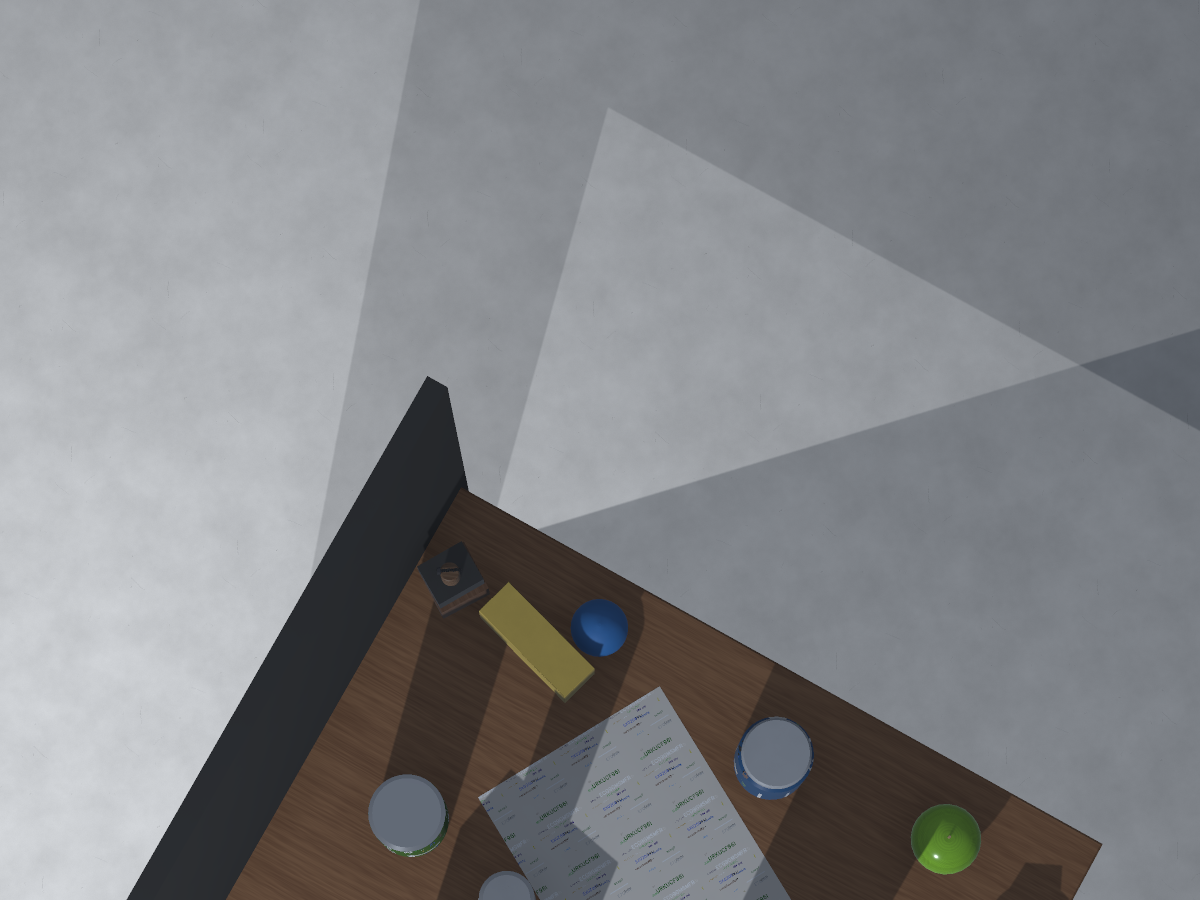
**Question:** The jar width? A rough figure will do.
**Answer:** About 7 cm.

**Question:** will need to grip the ball, how wide is it
A rough figure will do.
**Answer:** Maybe 5 cm.

